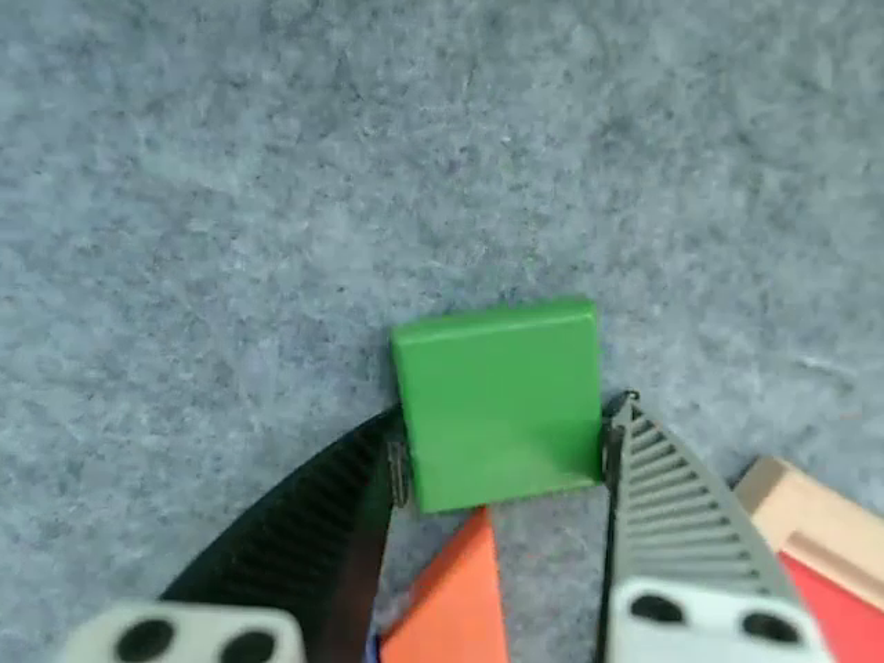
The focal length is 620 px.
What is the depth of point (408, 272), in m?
0.111
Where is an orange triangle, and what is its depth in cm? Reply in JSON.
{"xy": [452, 622], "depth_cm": 12.1}
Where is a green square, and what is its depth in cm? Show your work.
Pixel: (499, 386)
Endpoints: (405, 419), (598, 389)
Size in the image = sqrt((598 - 405)**2 + (419 - 389)**2) = 195 px
True size ~ 3.4 cm
Depth = focal length * true size / size in the image = 620 * 3.4 / 195 = 10.8 cm
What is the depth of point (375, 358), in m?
0.115
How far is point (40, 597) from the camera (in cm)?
12.6
